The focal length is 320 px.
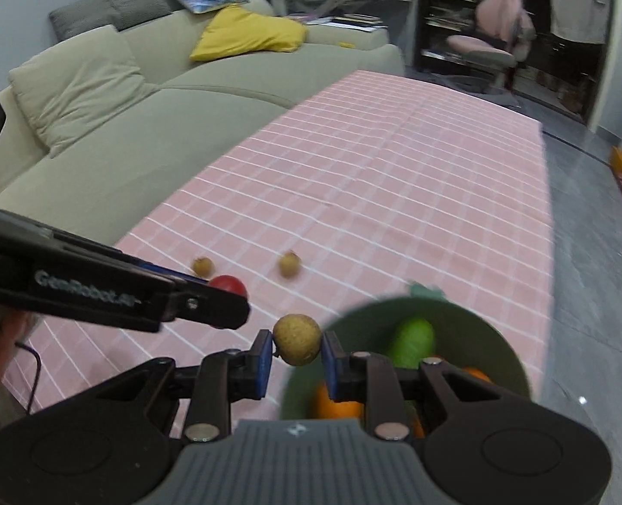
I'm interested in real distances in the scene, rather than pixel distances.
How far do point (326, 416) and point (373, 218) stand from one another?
0.935 ft

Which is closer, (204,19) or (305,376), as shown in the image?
(305,376)

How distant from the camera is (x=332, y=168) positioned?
53.0 cm

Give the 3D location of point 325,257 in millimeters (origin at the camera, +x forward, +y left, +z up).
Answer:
(397, -18, -7)

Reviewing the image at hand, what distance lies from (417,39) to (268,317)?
270.6 centimetres

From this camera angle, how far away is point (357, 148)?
0.575m

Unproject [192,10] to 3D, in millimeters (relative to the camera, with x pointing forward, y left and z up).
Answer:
(1039, 495, 1057)

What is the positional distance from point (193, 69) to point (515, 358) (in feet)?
4.343

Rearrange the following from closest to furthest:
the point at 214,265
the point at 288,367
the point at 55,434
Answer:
1. the point at 55,434
2. the point at 288,367
3. the point at 214,265

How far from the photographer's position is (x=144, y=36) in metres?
0.923

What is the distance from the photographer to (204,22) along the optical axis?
111.2 centimetres

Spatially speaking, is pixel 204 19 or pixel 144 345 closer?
pixel 144 345

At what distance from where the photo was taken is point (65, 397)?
0.264 m

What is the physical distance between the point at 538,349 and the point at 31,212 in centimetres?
92.1

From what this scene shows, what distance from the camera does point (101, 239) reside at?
0.449m

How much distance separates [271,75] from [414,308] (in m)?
0.910

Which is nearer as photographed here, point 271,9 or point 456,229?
point 456,229

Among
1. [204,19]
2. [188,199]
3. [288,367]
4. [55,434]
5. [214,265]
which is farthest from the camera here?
[204,19]

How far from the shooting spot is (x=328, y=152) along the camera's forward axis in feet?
1.861

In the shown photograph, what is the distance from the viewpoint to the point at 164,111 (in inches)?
29.98

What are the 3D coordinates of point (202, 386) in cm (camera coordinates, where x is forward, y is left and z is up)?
(7.6, 2.8, -3.5)

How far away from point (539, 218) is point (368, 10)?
226.5cm

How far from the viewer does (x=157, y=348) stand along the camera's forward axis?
315 millimetres
